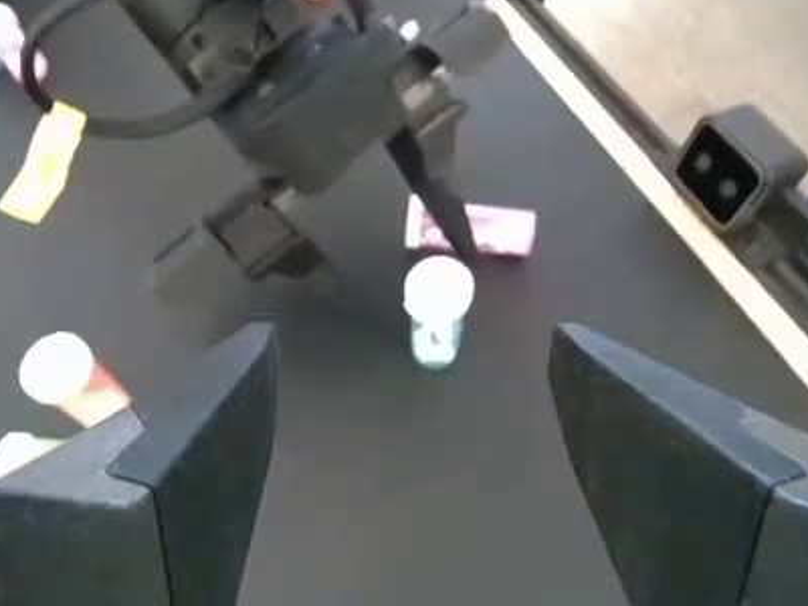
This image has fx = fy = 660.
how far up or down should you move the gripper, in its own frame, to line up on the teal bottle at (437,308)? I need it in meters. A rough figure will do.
0.06 m down
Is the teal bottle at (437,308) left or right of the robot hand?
right
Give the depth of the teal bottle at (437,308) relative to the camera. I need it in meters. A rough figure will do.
0.26 m
